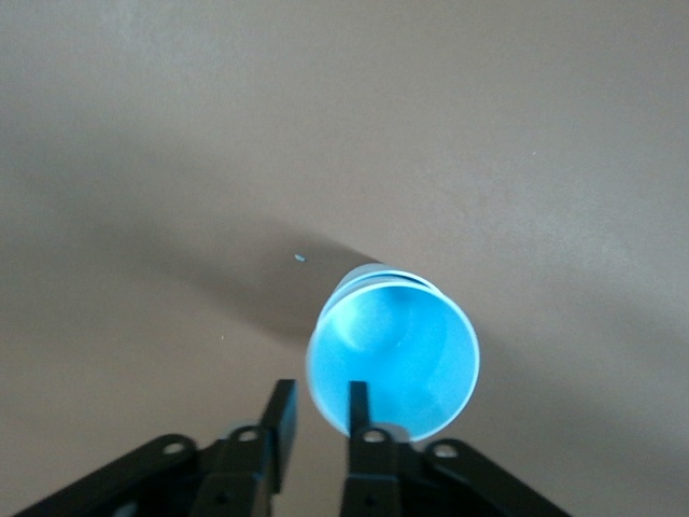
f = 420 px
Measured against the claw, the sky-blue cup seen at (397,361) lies right.
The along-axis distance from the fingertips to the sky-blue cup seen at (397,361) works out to 4 inches.
